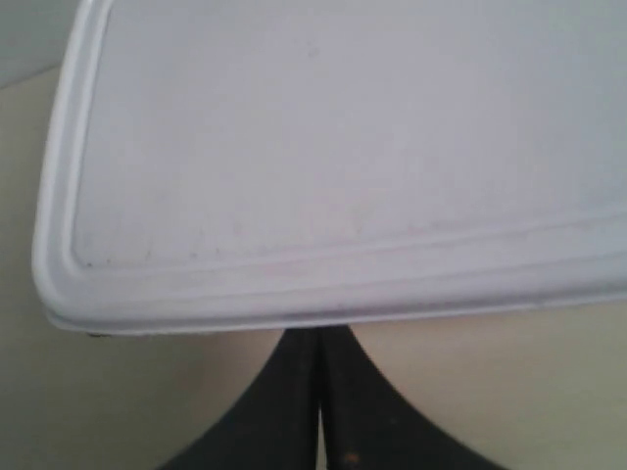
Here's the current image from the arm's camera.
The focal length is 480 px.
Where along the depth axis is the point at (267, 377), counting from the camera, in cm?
8.7
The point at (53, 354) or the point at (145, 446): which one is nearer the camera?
point at (145, 446)
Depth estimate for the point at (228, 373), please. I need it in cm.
18.3
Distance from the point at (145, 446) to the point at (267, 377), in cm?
13.3
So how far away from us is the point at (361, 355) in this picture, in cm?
9.4
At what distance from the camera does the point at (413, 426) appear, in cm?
7.1
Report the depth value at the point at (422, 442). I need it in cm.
6.6
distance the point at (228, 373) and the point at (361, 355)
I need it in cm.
10.3
